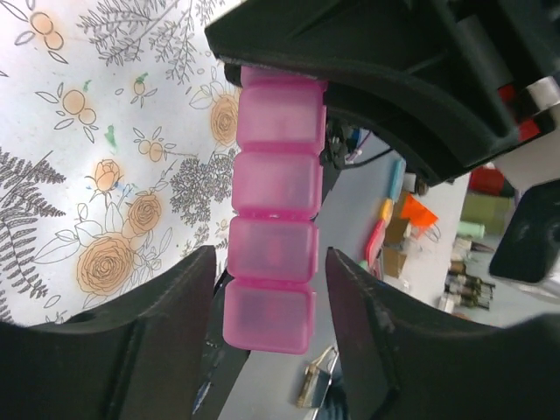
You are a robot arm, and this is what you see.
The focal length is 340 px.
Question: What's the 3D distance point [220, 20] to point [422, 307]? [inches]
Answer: 5.2

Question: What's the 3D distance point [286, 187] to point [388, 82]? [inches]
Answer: 2.1

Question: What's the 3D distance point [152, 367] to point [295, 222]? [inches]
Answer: 3.3

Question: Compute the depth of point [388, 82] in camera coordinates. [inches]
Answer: 4.7

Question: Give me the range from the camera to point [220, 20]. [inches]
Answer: 5.6

